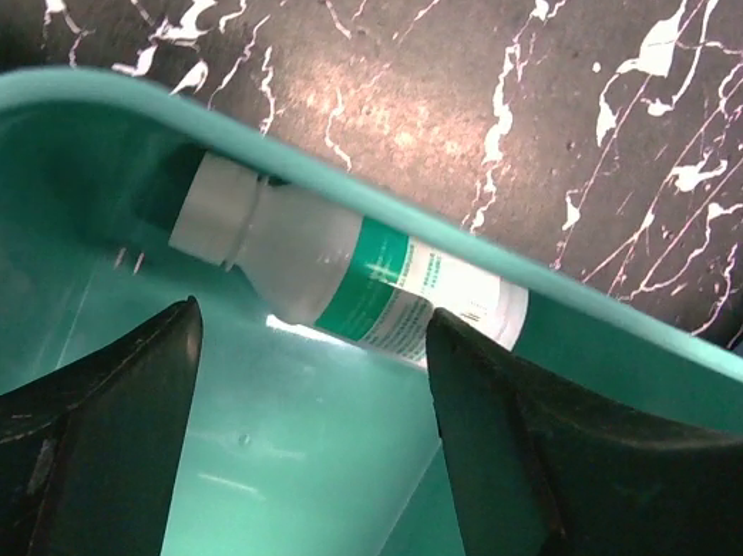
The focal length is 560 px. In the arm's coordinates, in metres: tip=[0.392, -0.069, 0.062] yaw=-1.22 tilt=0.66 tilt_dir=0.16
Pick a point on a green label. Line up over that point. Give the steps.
Green label: pixel (363, 279)
Going straight down, the gripper lands at: (309, 320)
Gap right in the picture: about 0.013 m
Gap up in the picture: about 0.012 m
Picture right, in the arm's axes = (cos(yaw), sin(yaw)) = (cos(-1.22), sin(-1.22)) = (0.344, -0.939)
Picture up, in the arm's axes = (-sin(yaw), cos(yaw)) = (0.939, 0.344)
Move = gap right * picture right + gap up * picture up = 0.013 * (0.344, -0.939) + 0.012 * (0.939, 0.344) = (0.016, -0.008) m
Goal = tip + move = (0.392, -0.069) + (0.016, -0.008) = (0.408, -0.077) m
Distance to move = sqrt(0.016^2 + (-0.008)^2) = 0.018 m
Already lined up (within 0.02 m)? 0.018 < 0.02, so yes
